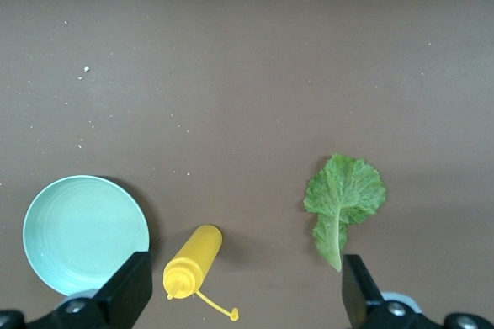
Operator: Does the lettuce at [343, 200] appear on the right-hand side relative to the gripper?
(A) Yes
(B) No
Robot: A
Operator: What's the z-distance of the lettuce at [343, 200] from the camera?
(A) 493 mm
(B) 1025 mm
(C) 237 mm
Robot: A
